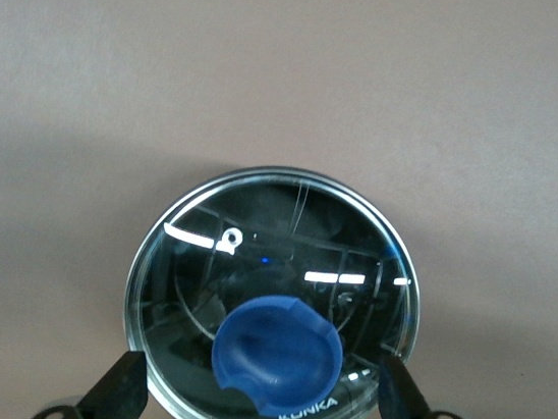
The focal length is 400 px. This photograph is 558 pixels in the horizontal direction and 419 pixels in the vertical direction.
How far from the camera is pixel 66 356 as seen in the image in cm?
31.4

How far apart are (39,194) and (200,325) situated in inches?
6.52

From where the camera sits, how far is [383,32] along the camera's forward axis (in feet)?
0.96

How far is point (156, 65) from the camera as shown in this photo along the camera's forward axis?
29.1cm

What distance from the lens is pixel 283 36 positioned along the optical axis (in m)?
0.29

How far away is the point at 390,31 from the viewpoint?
292mm

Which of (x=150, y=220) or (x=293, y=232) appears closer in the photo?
(x=293, y=232)

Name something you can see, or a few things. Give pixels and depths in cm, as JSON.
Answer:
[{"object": "blue knob", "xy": [276, 348], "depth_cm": 18.3}]

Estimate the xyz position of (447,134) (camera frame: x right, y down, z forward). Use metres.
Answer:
(0.129, -0.057, 0.301)

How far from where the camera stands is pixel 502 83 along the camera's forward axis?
29.8 cm

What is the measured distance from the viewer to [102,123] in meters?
0.29

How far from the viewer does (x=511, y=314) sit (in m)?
0.32

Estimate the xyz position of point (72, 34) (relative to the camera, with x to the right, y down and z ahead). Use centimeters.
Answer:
(-14.6, -12.4, 28.7)

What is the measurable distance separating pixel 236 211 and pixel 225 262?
0.107 feet

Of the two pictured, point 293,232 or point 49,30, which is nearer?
point 293,232

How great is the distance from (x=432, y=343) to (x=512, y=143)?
0.562 feet

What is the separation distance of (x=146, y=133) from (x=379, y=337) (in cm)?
21.7
